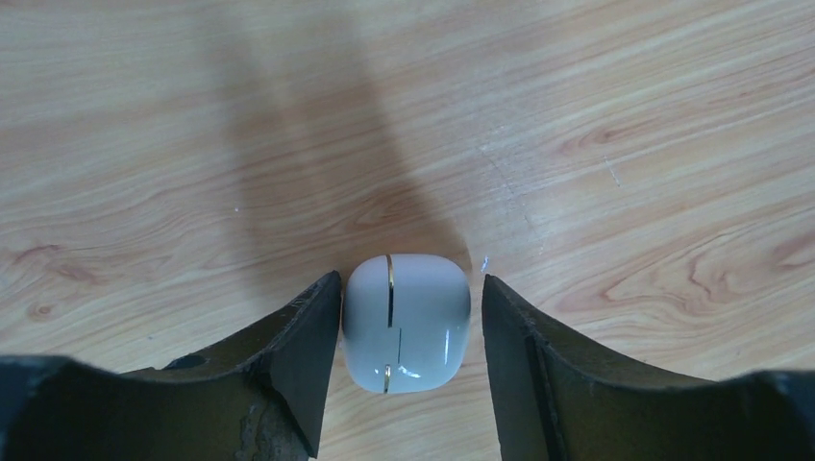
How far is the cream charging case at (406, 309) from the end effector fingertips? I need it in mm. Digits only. 18
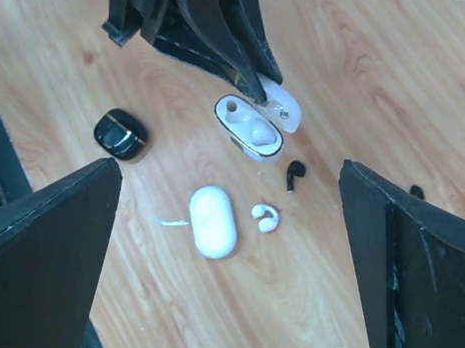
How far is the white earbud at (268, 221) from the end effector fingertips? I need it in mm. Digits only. 274
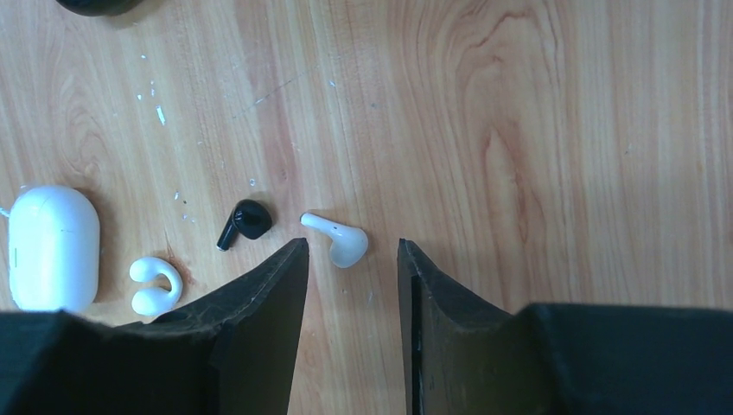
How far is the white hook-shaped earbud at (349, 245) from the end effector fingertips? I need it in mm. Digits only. 4
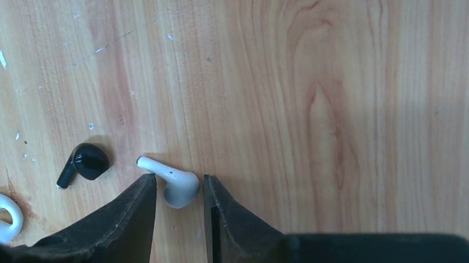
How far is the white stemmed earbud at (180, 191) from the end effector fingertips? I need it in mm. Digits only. 4
